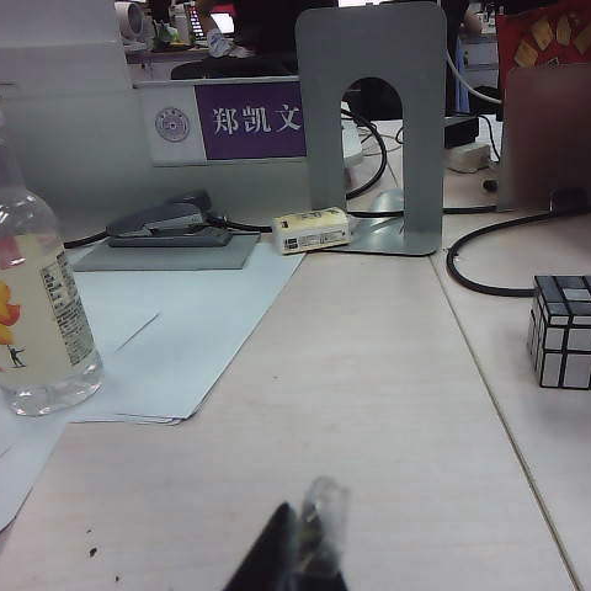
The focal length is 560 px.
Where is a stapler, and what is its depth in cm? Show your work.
Position in the image: (175, 222)
Endpoints: (168, 200), (168, 246)
Span in the image = 246 - 200 = 46 px
Physical span ≈ 5.1 cm
Distance = focal length * physical span / span in the image = 560 * 5.1 / 46 = 62.1 cm
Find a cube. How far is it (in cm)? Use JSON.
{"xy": [585, 319], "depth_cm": 35.3}
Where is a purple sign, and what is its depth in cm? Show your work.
Position in the image: (251, 120)
Endpoints: (200, 123), (302, 117)
Span in the image = sqrt((302 - 200)^2 + (123 - 117)^2) = 102 px
Physical span ≈ 11.1 cm
Distance = focal length * physical span / span in the image = 560 * 11.1 / 102 = 60.9 cm
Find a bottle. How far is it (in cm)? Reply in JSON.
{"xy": [5, 251], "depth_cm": 33.1}
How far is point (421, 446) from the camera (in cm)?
33.6
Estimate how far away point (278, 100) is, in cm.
60.1
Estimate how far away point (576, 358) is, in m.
0.367
